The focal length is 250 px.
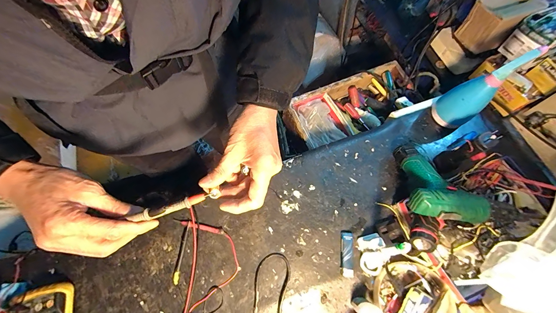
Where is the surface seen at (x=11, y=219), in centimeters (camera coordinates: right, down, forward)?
(-76.1, 17.9, 70.5)

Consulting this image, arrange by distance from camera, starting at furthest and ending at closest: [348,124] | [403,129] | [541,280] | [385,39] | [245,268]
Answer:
[385,39]
[348,124]
[403,129]
[245,268]
[541,280]

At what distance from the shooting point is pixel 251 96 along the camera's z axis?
1.057 feet

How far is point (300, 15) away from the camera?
0.325m

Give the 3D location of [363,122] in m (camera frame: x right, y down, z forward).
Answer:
(0.251, -0.098, 0.722)

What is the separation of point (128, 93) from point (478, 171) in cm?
64.8

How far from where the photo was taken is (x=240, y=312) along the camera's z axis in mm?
465

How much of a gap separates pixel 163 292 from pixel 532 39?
0.925m

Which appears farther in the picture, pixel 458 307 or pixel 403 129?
pixel 403 129

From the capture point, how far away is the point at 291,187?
21.74 inches

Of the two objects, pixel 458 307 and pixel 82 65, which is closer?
pixel 82 65

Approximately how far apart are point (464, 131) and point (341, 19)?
2.298 ft

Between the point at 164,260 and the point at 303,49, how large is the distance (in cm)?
47.4

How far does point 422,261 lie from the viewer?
469 mm

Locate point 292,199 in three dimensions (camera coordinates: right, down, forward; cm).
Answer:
(3.1, 9.4, 54.2)

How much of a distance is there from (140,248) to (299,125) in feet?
1.569

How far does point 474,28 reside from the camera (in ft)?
1.945

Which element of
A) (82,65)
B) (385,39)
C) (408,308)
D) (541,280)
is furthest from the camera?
(385,39)

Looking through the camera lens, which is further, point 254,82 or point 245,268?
point 245,268

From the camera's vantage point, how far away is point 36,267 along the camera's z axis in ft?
1.644

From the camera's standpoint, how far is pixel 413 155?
525 mm

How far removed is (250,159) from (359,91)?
2.029ft

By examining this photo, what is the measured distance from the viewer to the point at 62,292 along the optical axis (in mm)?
451
